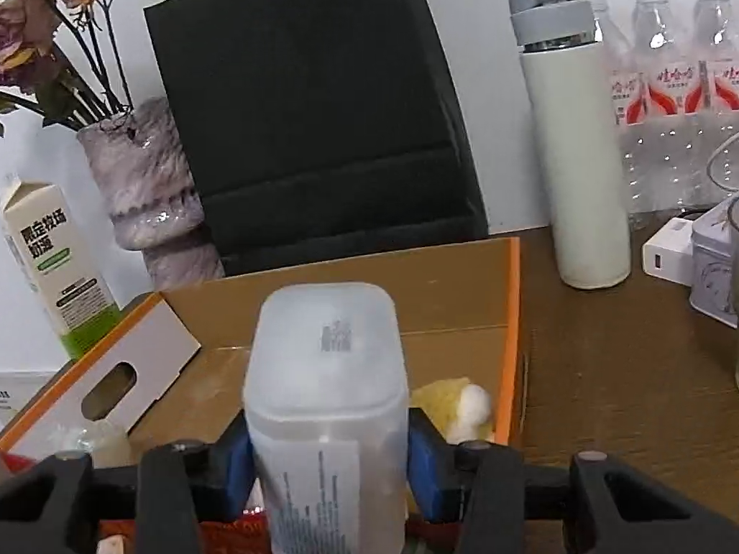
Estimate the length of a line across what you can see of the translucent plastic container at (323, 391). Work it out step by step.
Physical size ≈ 3.2 cm
Opposite edges: (248, 426), (407, 423)
Apparent size = √((407 − 248)² + (426 − 423)²) = 159 px
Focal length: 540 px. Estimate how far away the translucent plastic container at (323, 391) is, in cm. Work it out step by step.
Distance = focal length × physical size ÷ apparent size = 540 × 3.2 ÷ 159 = 10.9 cm
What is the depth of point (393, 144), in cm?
42.2
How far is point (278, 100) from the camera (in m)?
0.438
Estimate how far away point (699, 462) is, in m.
0.220
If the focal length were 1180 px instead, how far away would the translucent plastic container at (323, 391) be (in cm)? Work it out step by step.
Distance = focal length × physical size ÷ apparent size = 1180 × 3.2 ÷ 159 = 23.7 cm
